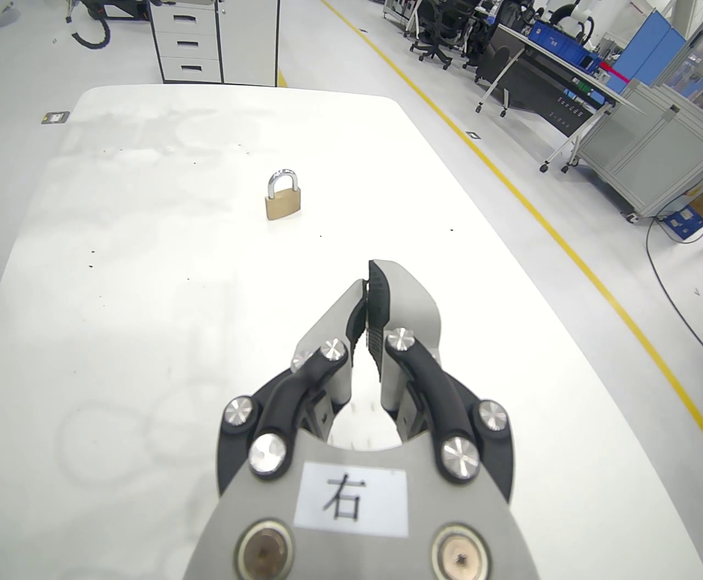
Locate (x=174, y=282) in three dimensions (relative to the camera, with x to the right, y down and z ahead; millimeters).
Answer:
(-186, 6, 255)

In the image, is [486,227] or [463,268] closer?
[463,268]

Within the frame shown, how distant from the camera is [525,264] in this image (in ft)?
4.77

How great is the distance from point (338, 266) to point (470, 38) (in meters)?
4.98

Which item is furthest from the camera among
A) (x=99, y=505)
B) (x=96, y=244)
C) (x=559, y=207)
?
(x=559, y=207)

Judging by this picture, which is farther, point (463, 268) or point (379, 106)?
point (379, 106)

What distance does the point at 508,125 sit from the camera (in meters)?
2.59

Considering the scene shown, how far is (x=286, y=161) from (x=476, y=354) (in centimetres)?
36.9

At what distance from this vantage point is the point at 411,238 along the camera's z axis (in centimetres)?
35.7

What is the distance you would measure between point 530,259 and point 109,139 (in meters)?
1.76

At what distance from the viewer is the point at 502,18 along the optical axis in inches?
112.79

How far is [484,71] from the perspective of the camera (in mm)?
3044

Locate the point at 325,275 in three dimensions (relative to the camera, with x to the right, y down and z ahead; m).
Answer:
(-0.037, 0.000, 0.293)

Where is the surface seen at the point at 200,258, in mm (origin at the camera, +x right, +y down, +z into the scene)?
(-171, -18, 275)

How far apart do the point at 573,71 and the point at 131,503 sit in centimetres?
287.9

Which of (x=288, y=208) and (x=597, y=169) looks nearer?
(x=288, y=208)

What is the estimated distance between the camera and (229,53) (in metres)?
1.59

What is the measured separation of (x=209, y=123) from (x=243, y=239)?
26.7cm

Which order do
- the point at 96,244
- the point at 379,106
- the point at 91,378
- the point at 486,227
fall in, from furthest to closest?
the point at 379,106 → the point at 486,227 → the point at 96,244 → the point at 91,378

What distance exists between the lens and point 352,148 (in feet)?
1.50

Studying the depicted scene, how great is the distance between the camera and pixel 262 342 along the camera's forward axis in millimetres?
238

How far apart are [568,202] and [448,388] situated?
98.21 inches

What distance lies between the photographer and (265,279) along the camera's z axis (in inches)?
10.88
